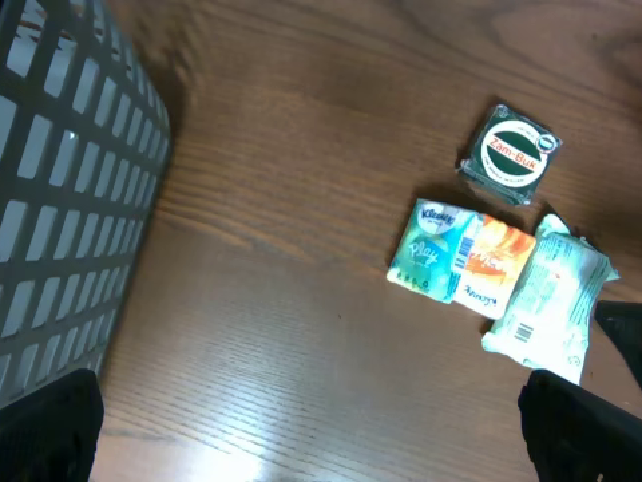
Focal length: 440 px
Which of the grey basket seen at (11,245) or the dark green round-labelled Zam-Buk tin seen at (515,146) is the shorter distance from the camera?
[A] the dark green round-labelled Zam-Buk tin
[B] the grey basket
[B]
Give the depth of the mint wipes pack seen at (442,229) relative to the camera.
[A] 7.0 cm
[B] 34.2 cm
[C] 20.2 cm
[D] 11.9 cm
[B]
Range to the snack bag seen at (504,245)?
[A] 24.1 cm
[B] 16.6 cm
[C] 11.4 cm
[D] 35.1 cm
[D]
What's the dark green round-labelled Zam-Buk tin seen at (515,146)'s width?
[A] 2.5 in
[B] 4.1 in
[A]
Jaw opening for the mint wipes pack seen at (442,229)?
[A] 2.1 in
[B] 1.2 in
[A]
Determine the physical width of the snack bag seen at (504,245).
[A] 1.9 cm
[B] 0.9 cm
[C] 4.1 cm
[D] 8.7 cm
[C]
